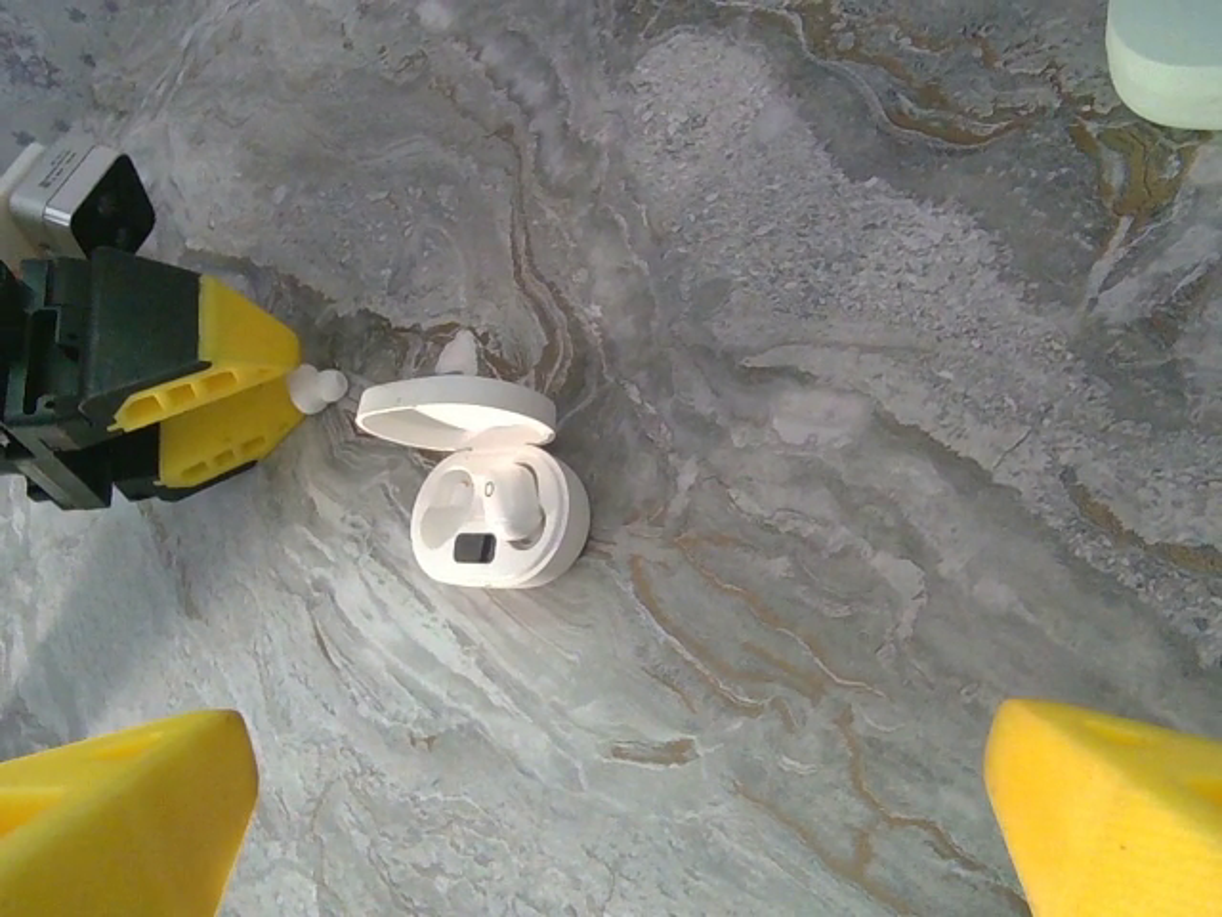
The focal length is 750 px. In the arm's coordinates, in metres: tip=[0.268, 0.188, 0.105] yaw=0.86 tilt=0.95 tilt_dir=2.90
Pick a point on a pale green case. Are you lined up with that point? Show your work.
Pale green case: pixel (1167, 58)
Going straight down, the gripper lands at: (839, 741)
Gap right in the image ≈ 0.086 m
Gap up in the image ≈ 0.119 m
Image right, in the arm's axes = (cos(yaw), sin(yaw)) = (cos(0.86), sin(0.86)) = (0.652, 0.758)
Image up, in the arm's axes = (-sin(yaw), cos(yaw)) = (-0.758, 0.652)
Move = gap right · image right + gap up · image up = 0.086 · (0.652, 0.758) + 0.119 · (-0.758, 0.652) = (-0.034, 0.143) m
Target = tip + move = (0.268, 0.188) + (-0.034, 0.143) = (0.234, 0.331) m
Distance to move = √((-0.034)² + 0.143²) = 0.147 m
Lined up (within 0.02 m)? 0.147 ≥ 0.02, so no
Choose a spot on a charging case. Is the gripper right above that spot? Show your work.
Charging case: pixel (501, 528)
Going straight down, the gripper lands at: (839, 741)
Gap right in the image ≈ -0.078 m
Gap up in the image ≈ 0.055 m
Image right, in the arm's axes = (cos(yaw), sin(yaw)) = (cos(0.86), sin(0.86)) = (0.652, 0.758)
Image up, in the arm's axes = (-sin(yaw), cos(yaw)) = (-0.758, 0.652)
Move = gap right · image right + gap up · image up = -0.078 · (0.652, 0.758) + 0.055 · (-0.758, 0.652) = (-0.093, -0.023) m
Target = tip + move = (0.268, 0.188) + (-0.093, -0.023) = (0.175, 0.165) m
Distance to move = √((-0.093)² + (-0.023)²) = 0.096 m
Lined up (within 0.02 m)? 0.096 ≥ 0.02, so no
